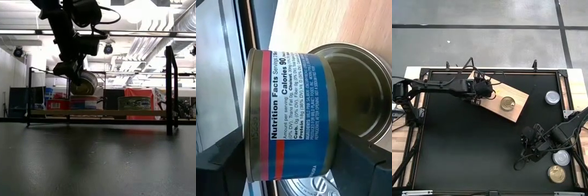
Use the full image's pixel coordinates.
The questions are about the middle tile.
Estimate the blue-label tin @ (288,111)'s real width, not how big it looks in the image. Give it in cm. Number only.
4.4

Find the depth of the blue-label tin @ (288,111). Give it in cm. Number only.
8.0

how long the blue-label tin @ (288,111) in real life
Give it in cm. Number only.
6.6

